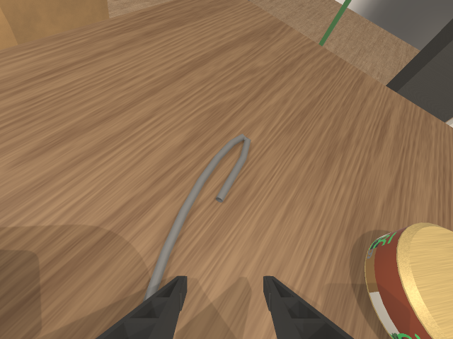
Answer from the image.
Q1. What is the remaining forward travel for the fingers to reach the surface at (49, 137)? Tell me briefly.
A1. 3 cm ahead.

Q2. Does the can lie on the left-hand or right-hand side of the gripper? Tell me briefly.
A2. Should be right.

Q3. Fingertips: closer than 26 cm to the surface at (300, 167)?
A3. Yes.

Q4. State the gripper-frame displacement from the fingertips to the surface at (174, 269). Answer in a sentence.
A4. You'd move 3 cm left, 0 cm up and 1 cm forward.

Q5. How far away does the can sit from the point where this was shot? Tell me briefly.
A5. Depth: 13 cm.

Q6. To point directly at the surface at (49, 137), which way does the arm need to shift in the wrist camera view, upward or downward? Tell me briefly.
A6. Up, as the camera sees it.

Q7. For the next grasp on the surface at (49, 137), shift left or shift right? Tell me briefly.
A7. Confirmed: left.

